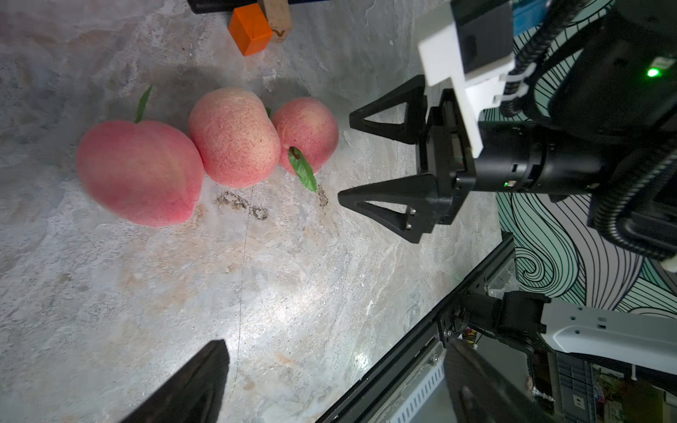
Length of the straight line joining the surface at (236, 157) and the surface at (88, 406)? Tell me briefly.
Answer: approx 22.5 centimeters
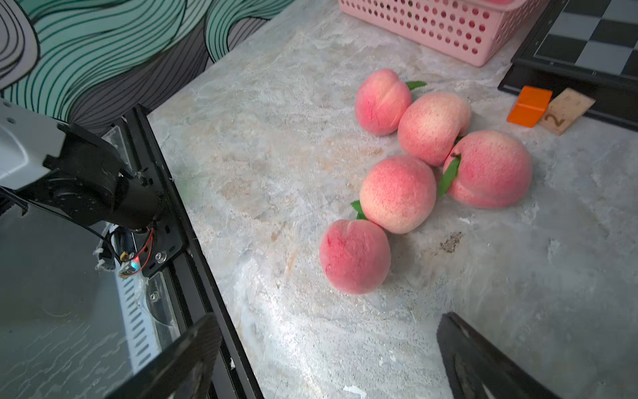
Length of the straight line joining the surface at (529, 166) and the surface at (463, 31)? Tell me briefly.
Answer: approx 21.2 centimeters
